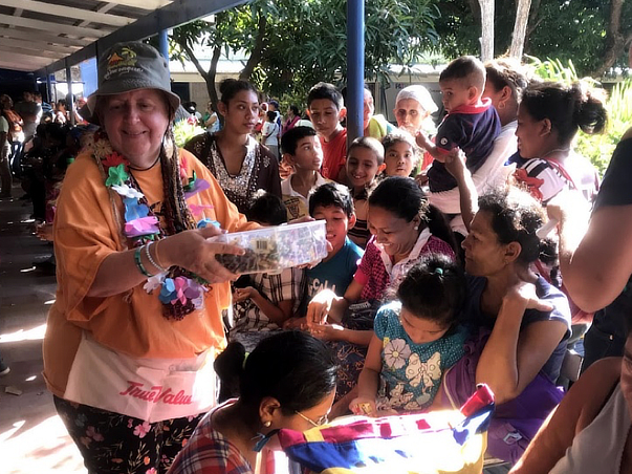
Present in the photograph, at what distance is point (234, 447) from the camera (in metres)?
1.47

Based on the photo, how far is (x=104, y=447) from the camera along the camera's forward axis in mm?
1677

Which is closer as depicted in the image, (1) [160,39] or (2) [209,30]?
(1) [160,39]

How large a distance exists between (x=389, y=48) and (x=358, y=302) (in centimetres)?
690

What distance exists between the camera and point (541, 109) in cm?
246

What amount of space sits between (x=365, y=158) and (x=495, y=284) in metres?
1.56

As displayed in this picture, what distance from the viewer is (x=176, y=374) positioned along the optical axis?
168 cm

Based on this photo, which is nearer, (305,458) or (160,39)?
(305,458)

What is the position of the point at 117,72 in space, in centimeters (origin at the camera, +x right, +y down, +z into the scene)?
(-52, -43, 156)

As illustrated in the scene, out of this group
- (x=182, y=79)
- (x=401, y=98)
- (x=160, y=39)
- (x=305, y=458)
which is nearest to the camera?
(x=305, y=458)

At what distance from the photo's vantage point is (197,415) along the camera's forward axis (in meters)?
1.83

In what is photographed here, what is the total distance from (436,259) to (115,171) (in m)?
1.18

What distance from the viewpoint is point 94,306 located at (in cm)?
155

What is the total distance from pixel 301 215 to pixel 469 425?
2.21 metres

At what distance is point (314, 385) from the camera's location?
5.01 feet

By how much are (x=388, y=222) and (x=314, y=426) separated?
4.07 ft

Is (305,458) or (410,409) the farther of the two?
(410,409)

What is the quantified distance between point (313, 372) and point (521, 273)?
3.05 feet

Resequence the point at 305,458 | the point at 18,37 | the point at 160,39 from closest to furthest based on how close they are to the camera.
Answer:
the point at 305,458 → the point at 160,39 → the point at 18,37

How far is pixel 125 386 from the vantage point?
5.32 feet

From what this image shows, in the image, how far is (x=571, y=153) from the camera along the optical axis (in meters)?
2.53

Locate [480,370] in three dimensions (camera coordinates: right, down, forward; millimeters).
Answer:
(535, 434, 1915)

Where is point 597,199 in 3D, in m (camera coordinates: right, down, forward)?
(0.68, -0.09, 1.42)
